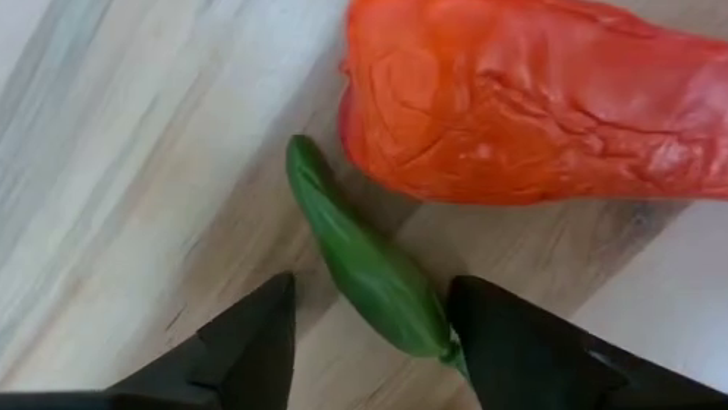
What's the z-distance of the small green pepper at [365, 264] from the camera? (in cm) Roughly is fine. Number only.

10

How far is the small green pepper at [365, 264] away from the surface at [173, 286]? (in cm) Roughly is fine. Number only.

5

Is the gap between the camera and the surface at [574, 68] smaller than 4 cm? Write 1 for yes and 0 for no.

0

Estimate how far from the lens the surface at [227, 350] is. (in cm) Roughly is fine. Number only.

7

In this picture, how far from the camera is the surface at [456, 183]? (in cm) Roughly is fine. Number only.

7

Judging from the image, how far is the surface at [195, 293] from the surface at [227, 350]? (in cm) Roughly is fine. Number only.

5

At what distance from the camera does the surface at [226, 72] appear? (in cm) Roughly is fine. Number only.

10

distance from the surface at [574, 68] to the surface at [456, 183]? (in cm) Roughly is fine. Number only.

2

